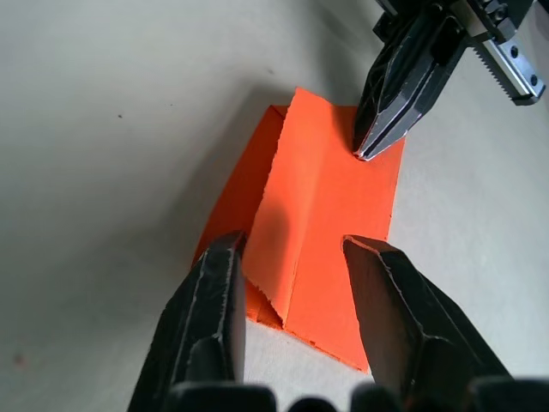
Roughly how far is the paper at (330,207) from pixel (256,336) in the actual scene?
(1) 119 mm
(2) 239 mm
(3) 59 mm
(4) 481 mm
=> 3
Next: the paper at (330,207) or pixel (256,336), which is closer to the camera?
(1) pixel (256,336)
(2) the paper at (330,207)
=> 1
Please compare pixel (154,15) and pixel (30,266) and say which is nearer to the camera.
(1) pixel (154,15)
(2) pixel (30,266)
=> 2
Work out how far pixel (460,171) is from the camera's viewpoint.
(1) 387 mm
(2) 211 mm
(3) 1300 mm
(4) 709 mm
=> 2
Tell me which of pixel (267,291) and pixel (319,57) is more distant from the lens.
(1) pixel (319,57)
(2) pixel (267,291)
=> 1
Could you estimate how far pixel (483,50) is from the camera?
(1) 97 mm
(2) 65 mm
(3) 146 mm
=> 3
Please compute the straight-line distance between pixel (154,15) and pixel (460,171).
(1) 136 mm
(2) 191 mm
(3) 375 mm
(4) 268 mm
=> 2
